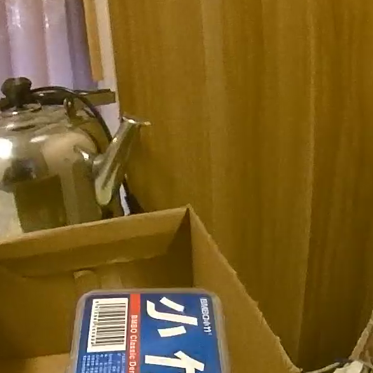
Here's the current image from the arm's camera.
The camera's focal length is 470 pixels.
What distance separates the spot at pixel (89, 109) from the camera?
=> 22.5 in from the camera.
Would you say the spot at pixel (15, 221) sits under 10 in away from the camera? Return a boolean.
=> False
Of the two, the spot at pixel (188, 160) and the spot at pixel (237, 282), which is closest to the camera?
=> Should be the spot at pixel (237, 282).
Estimate the distance from the camera to the spot at pixel (159, 143).
=> I'd estimate 28.2 in.
Work out how far the spot at pixel (78, 111) is from the camera's viewpoint.
=> That's 22.4 in.
